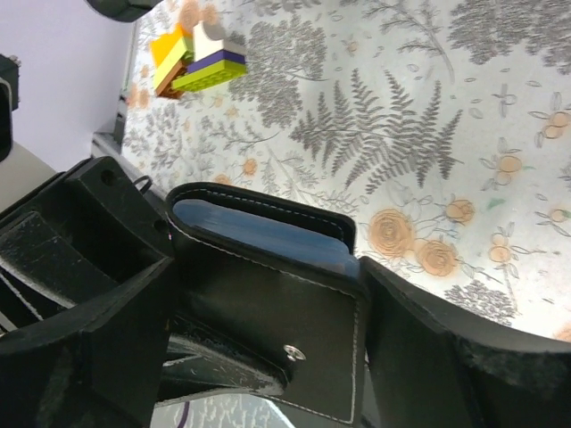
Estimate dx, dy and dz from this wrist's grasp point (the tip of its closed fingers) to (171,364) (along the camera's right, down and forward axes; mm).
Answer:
(-42, 46, 16)

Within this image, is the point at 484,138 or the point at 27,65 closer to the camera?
the point at 484,138

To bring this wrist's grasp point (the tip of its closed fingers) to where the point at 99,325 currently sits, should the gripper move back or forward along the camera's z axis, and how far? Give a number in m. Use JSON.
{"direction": "back", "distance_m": 0.068}

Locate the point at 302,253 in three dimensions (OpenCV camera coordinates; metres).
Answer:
(0.006, 0.013, 0.129)

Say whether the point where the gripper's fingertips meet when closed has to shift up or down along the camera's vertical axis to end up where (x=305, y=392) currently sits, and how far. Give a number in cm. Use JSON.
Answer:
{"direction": "down", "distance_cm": 5.2}

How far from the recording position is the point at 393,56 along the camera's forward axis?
30.5 centimetres

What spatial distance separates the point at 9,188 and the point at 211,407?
0.438 meters

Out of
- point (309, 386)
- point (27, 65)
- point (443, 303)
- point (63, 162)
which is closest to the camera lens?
point (443, 303)

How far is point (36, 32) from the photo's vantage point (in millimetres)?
550

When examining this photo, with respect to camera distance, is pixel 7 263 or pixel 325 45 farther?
pixel 325 45

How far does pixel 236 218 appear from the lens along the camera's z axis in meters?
0.139

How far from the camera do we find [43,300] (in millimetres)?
141

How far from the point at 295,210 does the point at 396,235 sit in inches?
7.73

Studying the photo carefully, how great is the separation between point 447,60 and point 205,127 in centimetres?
28.4

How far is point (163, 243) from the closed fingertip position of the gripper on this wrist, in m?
0.051

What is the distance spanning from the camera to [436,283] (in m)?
0.297

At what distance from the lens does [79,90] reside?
632 millimetres

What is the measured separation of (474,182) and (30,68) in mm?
629

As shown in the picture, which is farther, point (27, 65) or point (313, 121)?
point (27, 65)

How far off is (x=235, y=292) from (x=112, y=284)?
0.051 m

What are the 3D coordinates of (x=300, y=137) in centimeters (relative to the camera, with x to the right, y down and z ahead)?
(1.4, -7.3, 37.2)

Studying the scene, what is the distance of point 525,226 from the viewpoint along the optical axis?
25.7 centimetres

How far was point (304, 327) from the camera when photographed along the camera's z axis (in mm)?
137

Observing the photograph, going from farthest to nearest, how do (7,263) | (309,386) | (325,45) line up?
(325,45), (309,386), (7,263)

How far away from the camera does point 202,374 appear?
0.536 ft

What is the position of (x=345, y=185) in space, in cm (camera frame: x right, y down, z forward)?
(5.3, -2.5, 34.3)

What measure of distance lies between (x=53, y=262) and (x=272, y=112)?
29.2 cm
